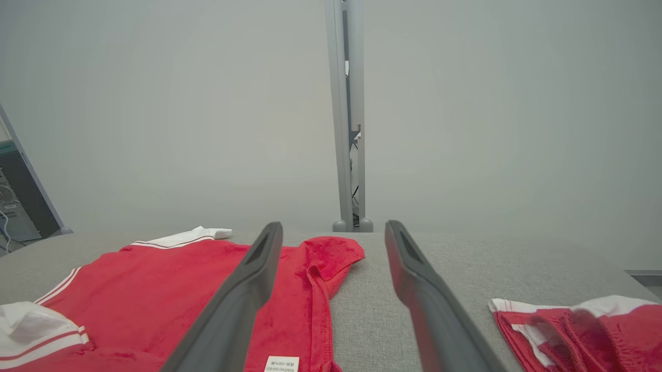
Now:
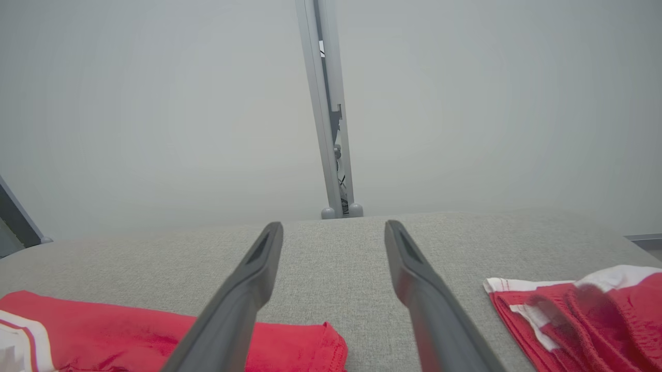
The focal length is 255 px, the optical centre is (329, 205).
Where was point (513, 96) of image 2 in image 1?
[525, 128]
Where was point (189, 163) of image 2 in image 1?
[212, 168]
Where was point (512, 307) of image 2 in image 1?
[513, 326]
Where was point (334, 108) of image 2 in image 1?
[354, 128]
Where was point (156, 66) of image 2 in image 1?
[192, 77]
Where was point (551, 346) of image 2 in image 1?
[547, 362]
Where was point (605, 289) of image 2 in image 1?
[597, 315]
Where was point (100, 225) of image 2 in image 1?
[120, 220]
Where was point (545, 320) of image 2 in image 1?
[543, 339]
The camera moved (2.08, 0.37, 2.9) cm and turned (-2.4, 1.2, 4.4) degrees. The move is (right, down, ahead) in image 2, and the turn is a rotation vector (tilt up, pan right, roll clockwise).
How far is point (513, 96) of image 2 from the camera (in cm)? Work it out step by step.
Same point in image 1: (525, 128)
Lens distortion: small
With the camera's turn undone = (525, 128) rotated by (2.4, -1.2, -4.4) degrees = (513, 103)
Parallax in y = 103 - 96 = 7 px, too small to triangulate
Depth ≈ 54.2 cm
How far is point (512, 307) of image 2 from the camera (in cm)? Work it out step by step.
Same point in image 1: (513, 326)
Lens distortion: small
With the camera's turn undone = (513, 326) rotated by (2.4, -1.2, -4.4) degrees = (510, 298)
Parallax in y = 298 - 307 = -9 px, too small to triangulate
Depth ≈ 20.2 cm
